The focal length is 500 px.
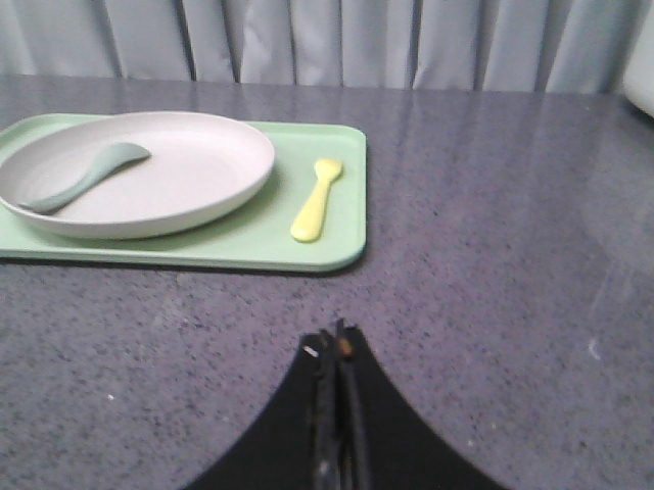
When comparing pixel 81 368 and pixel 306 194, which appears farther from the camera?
pixel 306 194

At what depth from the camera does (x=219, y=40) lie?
72.5 cm

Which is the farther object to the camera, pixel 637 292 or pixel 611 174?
pixel 611 174

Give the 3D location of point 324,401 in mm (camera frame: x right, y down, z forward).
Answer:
(0, 28, 84)

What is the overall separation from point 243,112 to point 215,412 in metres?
0.46

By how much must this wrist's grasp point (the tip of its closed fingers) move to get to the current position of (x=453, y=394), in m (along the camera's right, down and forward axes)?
(0.065, 0.053, 0.149)

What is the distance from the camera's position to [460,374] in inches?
10.90

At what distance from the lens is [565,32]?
69.5 cm

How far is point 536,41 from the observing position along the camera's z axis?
70.9cm

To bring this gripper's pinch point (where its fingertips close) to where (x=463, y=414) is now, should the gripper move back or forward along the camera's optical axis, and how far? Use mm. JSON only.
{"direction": "forward", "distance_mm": 139}

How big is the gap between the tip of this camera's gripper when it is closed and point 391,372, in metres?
0.17

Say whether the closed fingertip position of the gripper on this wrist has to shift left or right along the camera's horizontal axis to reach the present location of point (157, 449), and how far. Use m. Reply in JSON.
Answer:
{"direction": "left", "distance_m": 0.080}

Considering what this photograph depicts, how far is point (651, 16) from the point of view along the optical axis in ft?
1.97

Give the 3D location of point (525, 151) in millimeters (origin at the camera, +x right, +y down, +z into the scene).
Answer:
(215, -87, 539)

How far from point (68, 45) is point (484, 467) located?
2.557 feet

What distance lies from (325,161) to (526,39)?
40.9 centimetres

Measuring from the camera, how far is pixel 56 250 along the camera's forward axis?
35.1 centimetres

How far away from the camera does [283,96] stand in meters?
0.70

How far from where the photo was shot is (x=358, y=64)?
2.419 feet

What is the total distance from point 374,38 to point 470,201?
14.90 inches

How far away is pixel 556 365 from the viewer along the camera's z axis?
0.28 m

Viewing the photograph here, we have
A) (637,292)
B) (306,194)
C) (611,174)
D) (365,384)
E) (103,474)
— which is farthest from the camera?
(611,174)

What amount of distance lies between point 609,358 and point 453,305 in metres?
0.09

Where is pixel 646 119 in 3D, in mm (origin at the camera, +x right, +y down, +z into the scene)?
(400, -141, 630)

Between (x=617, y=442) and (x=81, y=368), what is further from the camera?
(x=81, y=368)

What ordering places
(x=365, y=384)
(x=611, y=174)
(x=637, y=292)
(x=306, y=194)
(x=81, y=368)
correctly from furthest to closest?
(x=611, y=174)
(x=306, y=194)
(x=637, y=292)
(x=81, y=368)
(x=365, y=384)

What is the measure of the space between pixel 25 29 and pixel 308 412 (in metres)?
0.85
